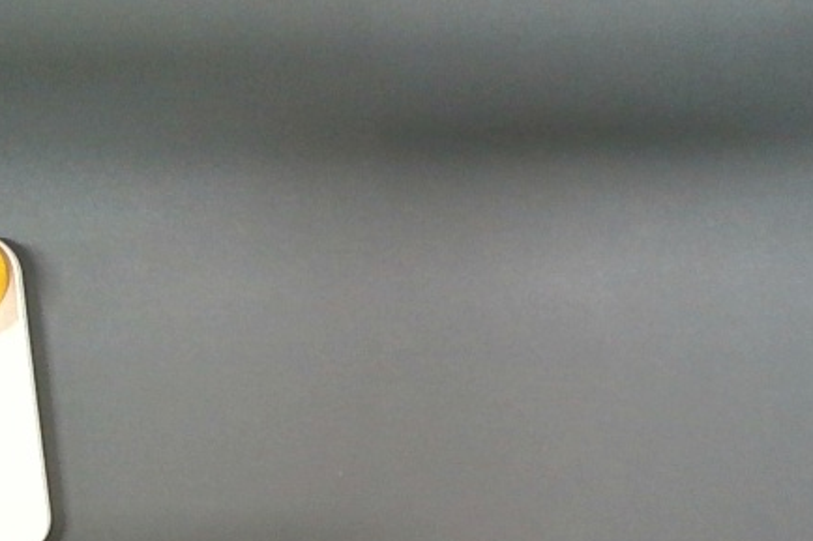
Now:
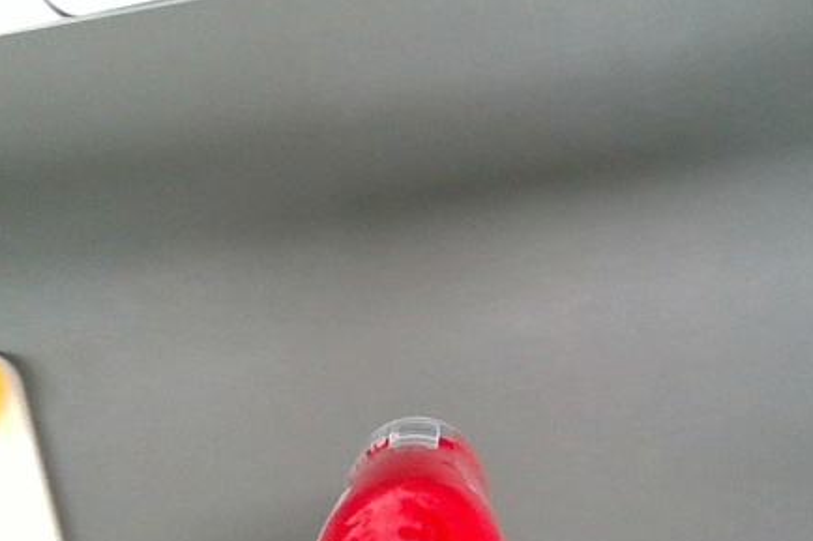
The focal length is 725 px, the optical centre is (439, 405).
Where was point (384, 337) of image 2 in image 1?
[408, 280]
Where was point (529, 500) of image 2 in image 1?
[535, 473]
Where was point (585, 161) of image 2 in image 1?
[648, 121]
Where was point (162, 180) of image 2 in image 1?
[198, 81]
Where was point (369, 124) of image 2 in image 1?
[425, 50]
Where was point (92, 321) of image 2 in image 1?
[106, 220]
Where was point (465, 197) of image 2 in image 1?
[515, 142]
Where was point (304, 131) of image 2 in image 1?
[354, 49]
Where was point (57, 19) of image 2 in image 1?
out of view
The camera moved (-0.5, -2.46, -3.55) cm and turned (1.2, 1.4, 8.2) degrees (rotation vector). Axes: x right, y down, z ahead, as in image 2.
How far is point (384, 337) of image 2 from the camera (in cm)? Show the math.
Match in image 1: (408, 280)
Lens distortion: small
With the camera's turn undone = (408, 280) rotated by (-1.2, -1.4, -8.2) degrees = (374, 302)
Disparity in y = 302 − 337 = -35 px
Pixels from centre = 302 − 405 = -103 px
Depth = (focal length × move down − pixels from centre × move ahead) / disparity = (725 × (-2.46) − (-103) × (-3.55)) / (-35) = (-1783.5 − 365.65) / (-35) = -2149.15 / (-35) = 61.4 cm
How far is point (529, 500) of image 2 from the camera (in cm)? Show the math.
Match in image 1: (535, 473)
Lens distortion: small
With the camera's turn undone = (535, 473) rotated by (-1.2, -1.4, -8.2) degrees = (527, 475)
Disparity in y = 475 − 500 = -25 px
Pixels from centre = 475 − 405 = 70 px
Depth = (focal length × move down − pixels from centre × move ahead) / disparity = (725 × (-2.46) − 70 × (-3.55)) / (-25) = (-1783.5 − (-248.5)) / (-25) = -1535 / (-25) = 61.4 cm
